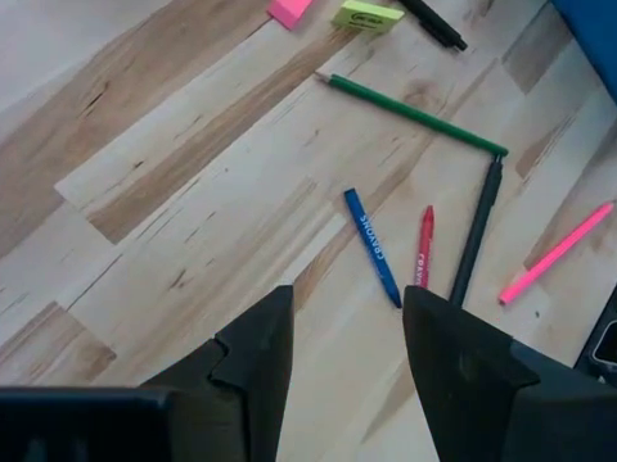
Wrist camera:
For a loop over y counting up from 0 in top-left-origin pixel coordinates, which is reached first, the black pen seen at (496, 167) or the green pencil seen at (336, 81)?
The green pencil
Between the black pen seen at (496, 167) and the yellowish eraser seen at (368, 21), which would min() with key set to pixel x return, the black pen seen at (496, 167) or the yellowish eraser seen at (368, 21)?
The yellowish eraser
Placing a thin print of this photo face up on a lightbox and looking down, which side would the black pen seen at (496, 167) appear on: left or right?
Right
